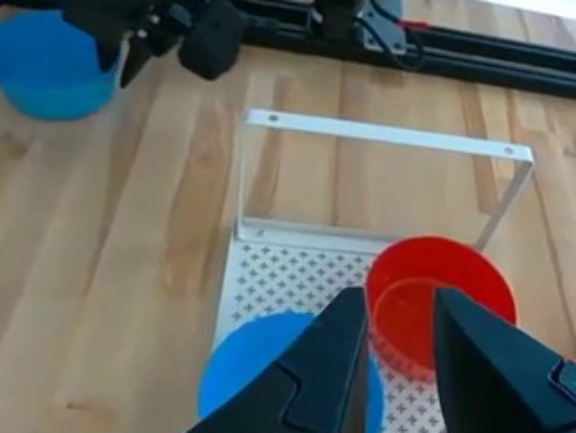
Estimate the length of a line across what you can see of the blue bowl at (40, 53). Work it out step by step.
Physical size ≈ 11.8 cm
Edge pixels: (7, 20), (89, 113)
Size in pixels = √((89 − 7)² + (113 − 20)²) = 124 px
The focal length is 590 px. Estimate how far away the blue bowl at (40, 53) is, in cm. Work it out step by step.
Depth = focal length × physical size ÷ size in pixels = 590 × 11.8 ÷ 124 = 56.1 cm
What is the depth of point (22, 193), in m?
0.485
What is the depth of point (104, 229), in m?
0.480
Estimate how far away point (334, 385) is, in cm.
6.9
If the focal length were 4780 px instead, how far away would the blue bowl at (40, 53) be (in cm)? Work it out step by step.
Depth = focal length × physical size ÷ size in pixels = 4780 × 11.8 ÷ 124 = 454.9 cm
